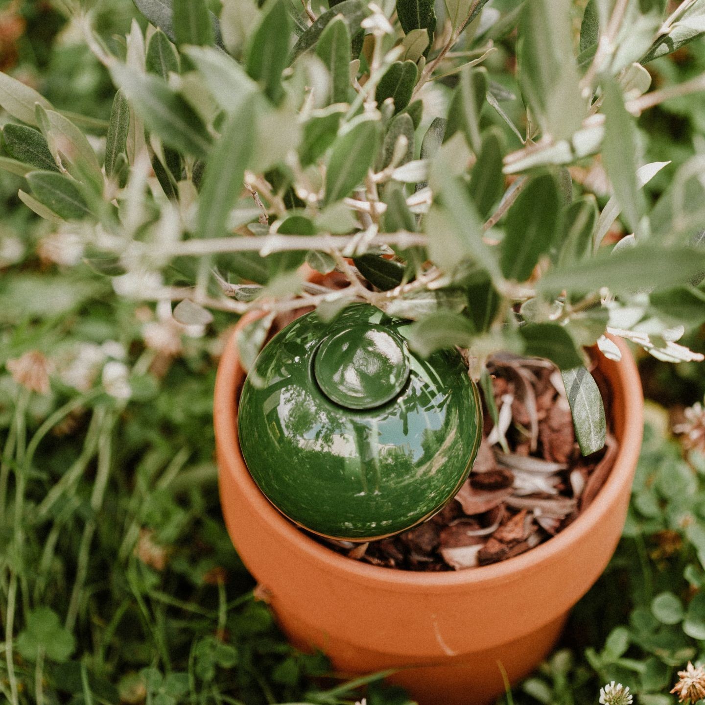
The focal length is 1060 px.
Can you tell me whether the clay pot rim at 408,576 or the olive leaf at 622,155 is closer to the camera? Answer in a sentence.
In the depth comparison of the clay pot rim at 408,576 and the olive leaf at 622,155, the closer one is the olive leaf.

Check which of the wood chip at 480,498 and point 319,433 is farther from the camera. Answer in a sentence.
Between the wood chip at 480,498 and point 319,433, the greater distance from the camera belongs to the wood chip at 480,498.

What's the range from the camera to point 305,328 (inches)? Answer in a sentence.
Point 305,328 has a depth from the camera of 21.0in.

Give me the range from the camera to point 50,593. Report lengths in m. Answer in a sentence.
Measured from the camera, point 50,593 is 0.726m away.

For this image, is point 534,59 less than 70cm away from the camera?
yes

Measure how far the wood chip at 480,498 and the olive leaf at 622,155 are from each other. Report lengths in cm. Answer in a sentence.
Measured point to point, the wood chip at 480,498 and the olive leaf at 622,155 are 23.8cm apart.

